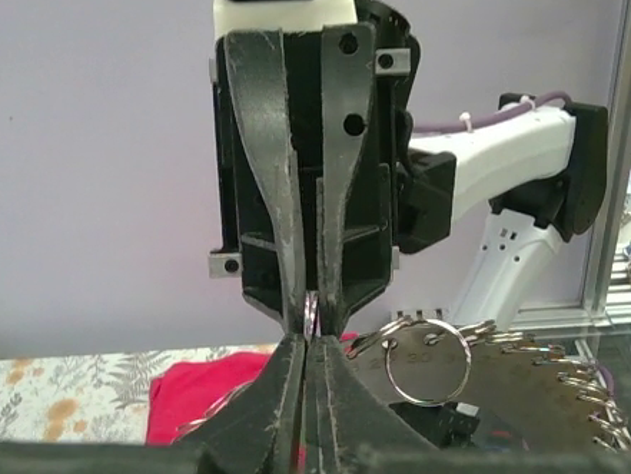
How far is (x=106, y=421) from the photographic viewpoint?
0.758 meters

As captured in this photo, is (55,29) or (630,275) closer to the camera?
(55,29)

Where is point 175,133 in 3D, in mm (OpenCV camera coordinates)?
(-188, -137, 755)

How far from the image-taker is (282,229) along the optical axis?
0.166 meters

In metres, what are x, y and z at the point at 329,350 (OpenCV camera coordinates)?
(0.003, 0.026, 0.125)

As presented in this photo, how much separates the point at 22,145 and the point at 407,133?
640 millimetres

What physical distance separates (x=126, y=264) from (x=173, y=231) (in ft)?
0.340

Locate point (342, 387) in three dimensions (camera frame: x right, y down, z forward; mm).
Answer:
(5, 28, 100)

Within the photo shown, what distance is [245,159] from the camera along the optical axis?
214 millimetres

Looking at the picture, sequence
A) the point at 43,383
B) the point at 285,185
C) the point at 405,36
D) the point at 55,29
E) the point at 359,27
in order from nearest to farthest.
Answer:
the point at 285,185
the point at 359,27
the point at 405,36
the point at 55,29
the point at 43,383

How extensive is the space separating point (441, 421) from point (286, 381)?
0.424 m

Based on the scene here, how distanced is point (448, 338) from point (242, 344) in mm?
794

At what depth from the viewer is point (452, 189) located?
1.212ft

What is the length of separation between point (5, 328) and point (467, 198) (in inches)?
33.97

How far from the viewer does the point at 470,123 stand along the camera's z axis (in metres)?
0.436

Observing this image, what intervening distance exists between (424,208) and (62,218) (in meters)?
0.660

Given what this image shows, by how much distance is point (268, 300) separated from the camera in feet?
0.664

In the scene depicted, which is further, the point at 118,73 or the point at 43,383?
the point at 43,383

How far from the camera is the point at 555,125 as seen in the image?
0.462 m

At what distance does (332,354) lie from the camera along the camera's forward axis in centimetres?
12.1

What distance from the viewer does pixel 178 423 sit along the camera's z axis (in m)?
0.714

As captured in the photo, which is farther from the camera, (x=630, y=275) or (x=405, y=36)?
(x=630, y=275)

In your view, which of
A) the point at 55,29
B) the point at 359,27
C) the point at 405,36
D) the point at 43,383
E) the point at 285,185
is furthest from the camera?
the point at 43,383
